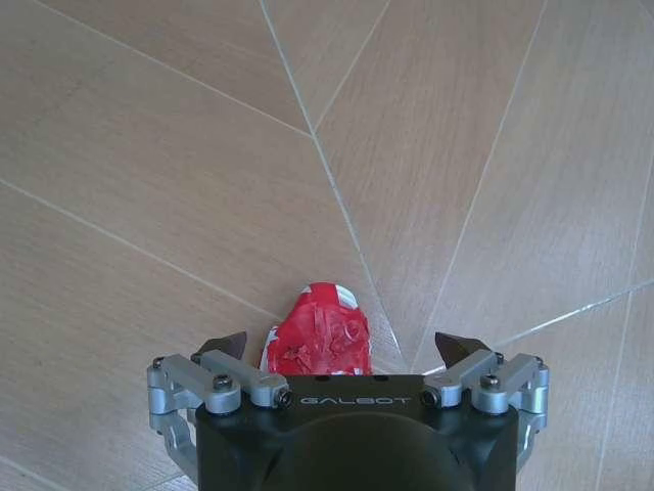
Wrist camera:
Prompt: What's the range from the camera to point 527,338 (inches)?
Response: 11.8

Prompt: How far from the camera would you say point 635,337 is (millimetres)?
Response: 311

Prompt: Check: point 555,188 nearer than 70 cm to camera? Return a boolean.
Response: True

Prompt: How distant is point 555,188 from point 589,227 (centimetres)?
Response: 4.3

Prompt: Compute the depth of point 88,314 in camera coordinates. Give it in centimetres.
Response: 25.9

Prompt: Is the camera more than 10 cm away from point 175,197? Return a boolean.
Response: True

